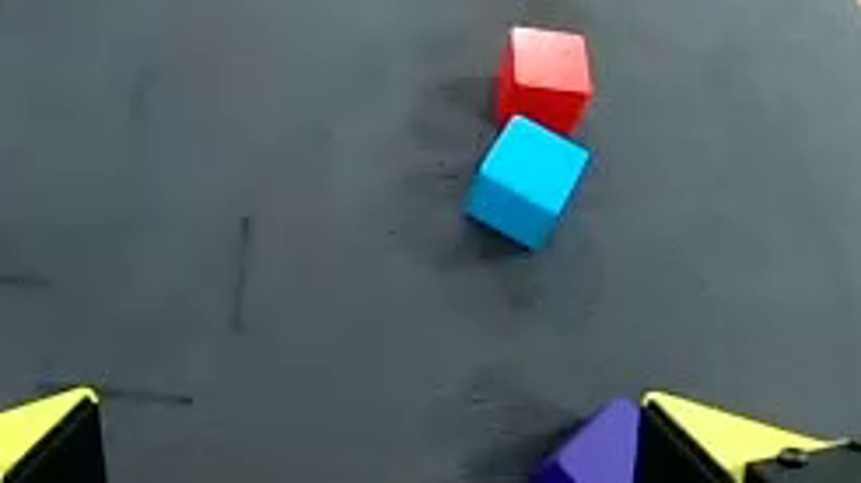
narrower than 2.9 inches, the blue cube @ 530,173? Answer yes or no.
Answer: yes
